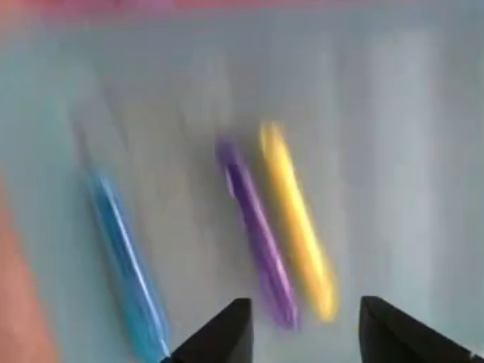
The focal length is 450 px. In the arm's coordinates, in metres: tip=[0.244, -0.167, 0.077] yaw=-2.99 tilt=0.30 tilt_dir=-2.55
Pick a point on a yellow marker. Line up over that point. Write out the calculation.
Yellow marker: pixel (313, 265)
Where the gripper would land: (236, 233)
Offset right in the picture ≈ 0.033 m
Offset up in the picture ≈ -0.015 m
Picture right, in the arm's axes = (cos(yaw), sin(yaw)) = (cos(-2.99), sin(-2.99)) = (-0.989, -0.151)
Picture up, in the arm's axes = (-sin(yaw), cos(yaw)) = (0.151, -0.989)
Move = offset right × picture right + offset up × picture up = 0.033 × (-0.989, -0.151) + (-0.015) × (0.151, -0.989) = (-0.035, 0.010) m
New position = tip + move = (0.244, -0.167) + (-0.035, 0.010) = (0.209, -0.157) m
Distance to move = √((-0.035)² + 0.010²) = 0.036 m
Already lined up (within 0.02 m)? 0.036 ≥ 0.02, so no
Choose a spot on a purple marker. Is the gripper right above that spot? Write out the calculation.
Purple marker: pixel (242, 187)
Where the gripper would land: (236, 233)
Offset right in the picture ≈ 0.003 m
Offset up in the picture ≈ 0.020 m
Picture right, in the arm's axes = (cos(yaw), sin(yaw)) = (cos(-2.99), sin(-2.99)) = (-0.989, -0.151)
Picture up, in the arm's axes = (-sin(yaw), cos(yaw)) = (0.151, -0.989)
Move = offset right × picture right + offset up × picture up = 0.003 × (-0.989, -0.151) + 0.020 × (0.151, -0.989) = (0.000, -0.020) m
New position = tip + move = (0.244, -0.167) + (0.000, -0.020) = (0.244, -0.187) m
Distance to move = √(0.000² + (-0.020)²) = 0.02000 m
Lined up (within 0.02 m)? 0.02000 ≥ 0.02, so no
